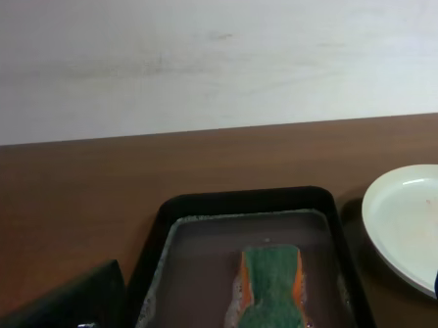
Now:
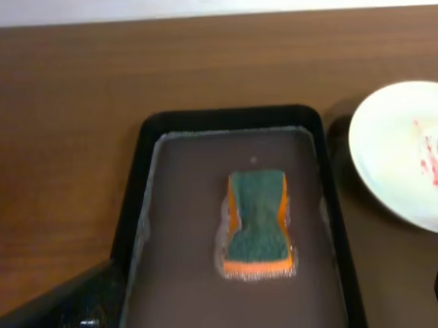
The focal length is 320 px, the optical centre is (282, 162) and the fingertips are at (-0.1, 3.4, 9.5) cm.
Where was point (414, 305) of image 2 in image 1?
out of view
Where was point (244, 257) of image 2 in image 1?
out of view
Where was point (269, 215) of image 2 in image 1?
[283, 288]
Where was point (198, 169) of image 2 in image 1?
[211, 249]
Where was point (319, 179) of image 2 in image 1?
[336, 256]
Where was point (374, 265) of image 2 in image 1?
out of view
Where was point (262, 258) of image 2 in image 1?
out of view
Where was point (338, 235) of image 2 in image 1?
[360, 310]
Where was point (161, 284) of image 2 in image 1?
out of view
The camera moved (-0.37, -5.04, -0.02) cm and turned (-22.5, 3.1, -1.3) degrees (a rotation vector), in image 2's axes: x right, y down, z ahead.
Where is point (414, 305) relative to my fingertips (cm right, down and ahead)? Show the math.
In image 1: out of view, so can't triangulate
Depth ≈ 25.9 cm
Right of the camera ≈ 10.9 cm
Down from the camera ≈ 11.8 cm
From the fingertips = (right, down, depth) - fingertips = (10.9, 11.8, 25.9) - (-0.1, 3.4, 9.5) = (11.0, 8.4, 16.4) cm
Would closing now pinch that exact spot? no
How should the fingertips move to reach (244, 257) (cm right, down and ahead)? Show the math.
In image 1: out of view, so can't triangulate
Depth ≈ 25.3 cm
Right of the camera = (x - centre x) × depth / focal length = (244 - 282) × 25.3 / 320 = -3.0 cm
Down from the camera = (y - centre y) × depth / focal length = (257 - 162) × 25.3 / 320 = 7.5 cm
From the fingertips = (right, down, depth) - fingertips = (-3.0, 7.5, 25.3) - (-0.1, 3.4, 9.5) = (-2.9, 4.1, 15.8) cm
Would closing now pinch that exact spot? no
